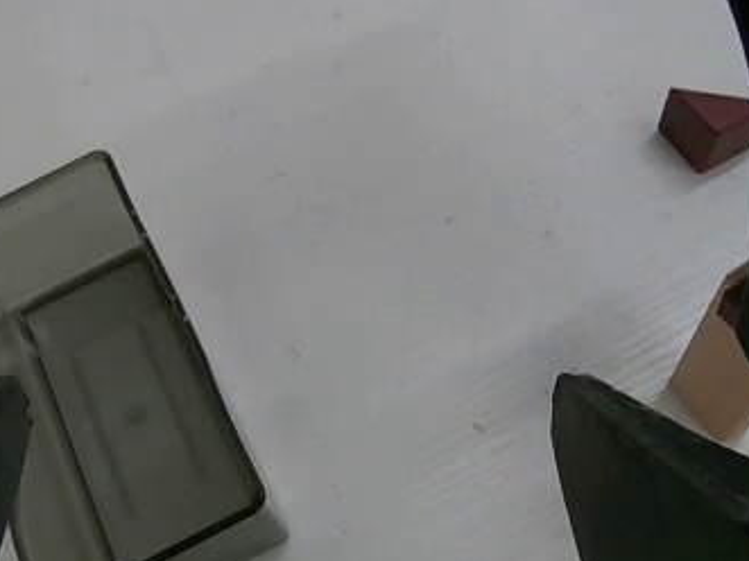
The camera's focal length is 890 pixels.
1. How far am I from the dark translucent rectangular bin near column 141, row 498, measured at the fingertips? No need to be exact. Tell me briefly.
About 217 mm straight-line.
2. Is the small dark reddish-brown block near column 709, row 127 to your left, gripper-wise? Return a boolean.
False
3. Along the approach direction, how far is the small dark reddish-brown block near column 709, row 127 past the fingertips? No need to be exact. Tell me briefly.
About 192 mm.
